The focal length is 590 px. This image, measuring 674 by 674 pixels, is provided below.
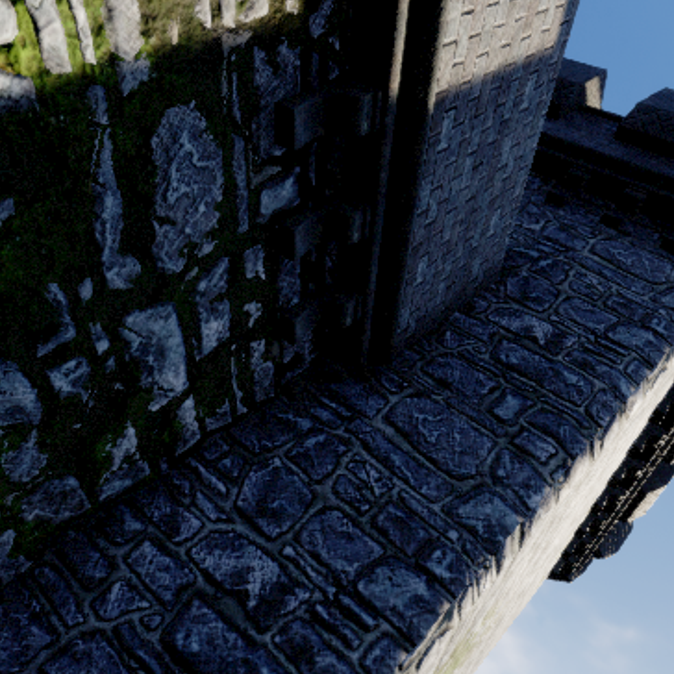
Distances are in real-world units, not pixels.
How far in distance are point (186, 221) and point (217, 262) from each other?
1.72 feet

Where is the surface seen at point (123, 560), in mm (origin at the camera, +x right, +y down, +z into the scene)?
(-1929, 2025, 5074)

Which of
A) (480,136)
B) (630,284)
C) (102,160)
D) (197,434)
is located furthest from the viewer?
(630,284)

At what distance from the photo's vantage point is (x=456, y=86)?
5657 millimetres

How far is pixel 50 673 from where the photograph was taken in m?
4.29

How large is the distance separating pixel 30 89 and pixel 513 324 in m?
6.20

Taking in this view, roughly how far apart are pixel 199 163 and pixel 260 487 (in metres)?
3.04

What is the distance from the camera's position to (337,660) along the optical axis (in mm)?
4488

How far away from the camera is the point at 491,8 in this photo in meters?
5.51

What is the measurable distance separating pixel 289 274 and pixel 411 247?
1392 mm

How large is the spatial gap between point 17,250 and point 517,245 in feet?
24.8

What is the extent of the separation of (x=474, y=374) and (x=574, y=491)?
1.91 m

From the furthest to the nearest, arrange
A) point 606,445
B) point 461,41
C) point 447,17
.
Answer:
point 606,445 → point 461,41 → point 447,17

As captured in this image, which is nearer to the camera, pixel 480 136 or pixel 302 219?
pixel 302 219

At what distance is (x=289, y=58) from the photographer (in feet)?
15.5

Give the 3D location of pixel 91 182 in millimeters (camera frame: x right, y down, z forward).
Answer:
(-1571, -957, 3925)

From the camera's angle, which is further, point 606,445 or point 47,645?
point 606,445

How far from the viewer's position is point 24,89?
3.41 m

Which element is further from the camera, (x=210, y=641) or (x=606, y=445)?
(x=606, y=445)

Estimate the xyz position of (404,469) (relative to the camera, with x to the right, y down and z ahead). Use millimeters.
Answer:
(701, 1401, 6033)

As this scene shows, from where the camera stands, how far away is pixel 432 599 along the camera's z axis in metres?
5.00

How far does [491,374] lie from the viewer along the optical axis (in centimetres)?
722

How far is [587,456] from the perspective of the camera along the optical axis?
6635mm
